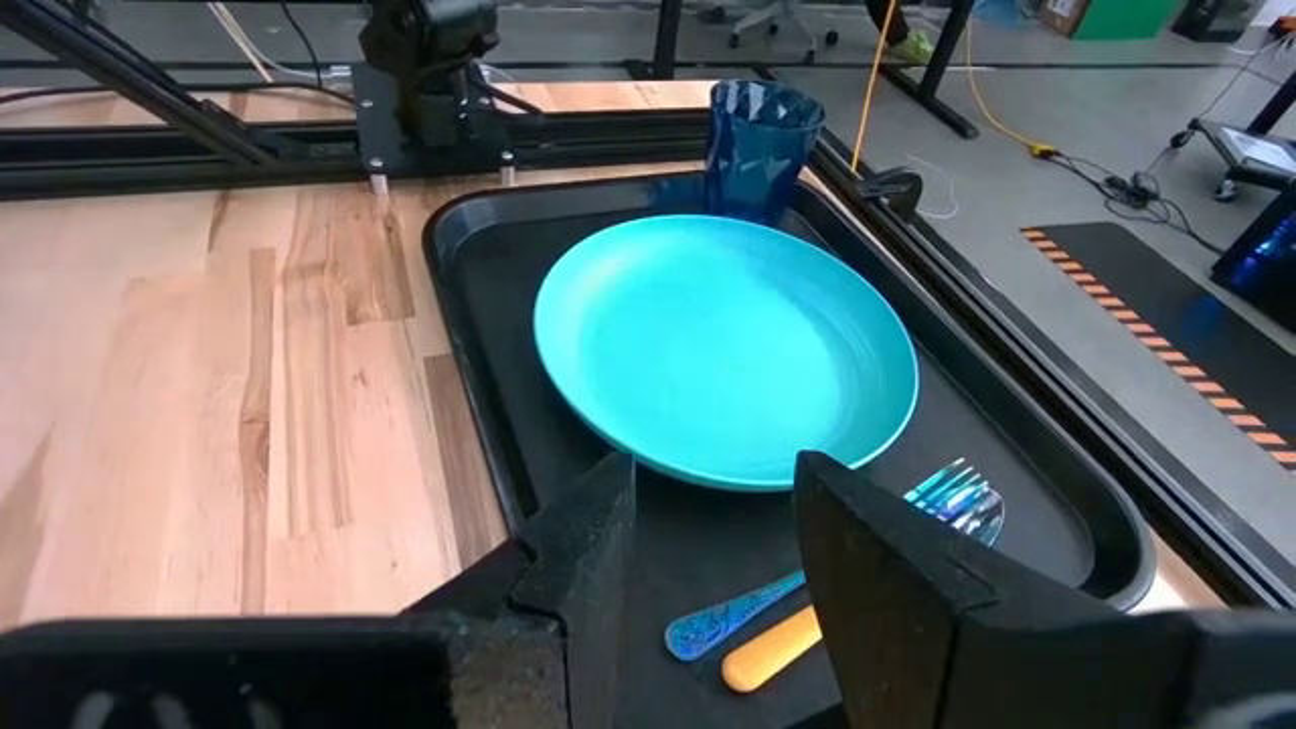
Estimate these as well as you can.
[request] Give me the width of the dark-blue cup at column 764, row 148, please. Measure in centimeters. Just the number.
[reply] 7.8
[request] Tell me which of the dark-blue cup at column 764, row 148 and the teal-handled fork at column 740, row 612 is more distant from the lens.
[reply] dark-blue cup
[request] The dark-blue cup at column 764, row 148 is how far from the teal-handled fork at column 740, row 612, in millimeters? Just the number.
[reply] 333
